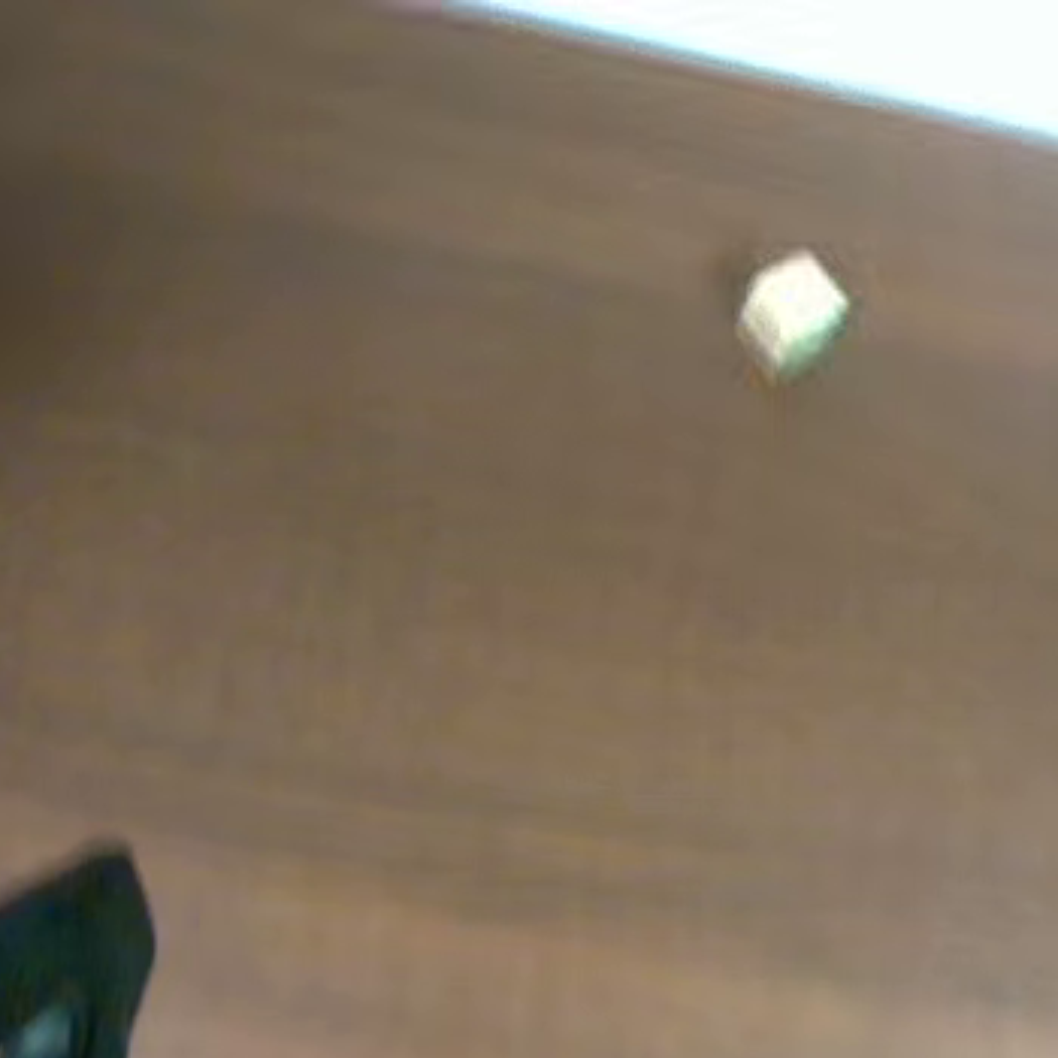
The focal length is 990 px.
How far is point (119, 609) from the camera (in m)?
0.363
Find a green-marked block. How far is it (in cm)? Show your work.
Position in the image: (793, 309)
Endpoints: (747, 348), (833, 277)
Apparent span = √((833 − 747)² + (348 − 277)²) = 112 px
Real span ≈ 4.8 cm
Depth = focal length × real span / apparent span = 990 × 4.8 / 112 = 42.4 cm
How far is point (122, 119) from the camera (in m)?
0.447
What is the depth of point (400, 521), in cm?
38.9
